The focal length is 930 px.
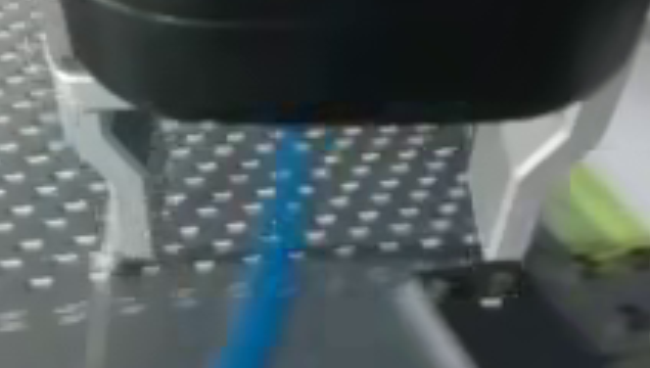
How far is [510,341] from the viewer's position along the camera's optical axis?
345mm

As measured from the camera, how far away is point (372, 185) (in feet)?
1.345

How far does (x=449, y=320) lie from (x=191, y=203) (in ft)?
0.360

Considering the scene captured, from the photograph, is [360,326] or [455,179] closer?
[360,326]

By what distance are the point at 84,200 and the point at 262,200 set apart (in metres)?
0.073

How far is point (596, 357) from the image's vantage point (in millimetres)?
352

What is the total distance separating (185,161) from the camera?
1.286 feet

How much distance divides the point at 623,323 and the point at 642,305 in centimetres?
1.8

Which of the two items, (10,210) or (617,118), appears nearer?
(10,210)

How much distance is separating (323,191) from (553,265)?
9.9 centimetres

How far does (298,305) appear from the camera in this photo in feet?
1.108

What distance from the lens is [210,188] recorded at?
1.249ft

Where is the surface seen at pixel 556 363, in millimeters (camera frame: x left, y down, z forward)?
(-83, 65, 343)

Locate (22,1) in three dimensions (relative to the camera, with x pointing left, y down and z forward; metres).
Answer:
(0.154, -0.093, 0.468)

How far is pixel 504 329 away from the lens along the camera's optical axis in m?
0.350

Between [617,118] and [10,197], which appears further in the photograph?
[617,118]

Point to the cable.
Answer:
(249, 314)

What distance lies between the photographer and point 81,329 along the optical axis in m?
0.302
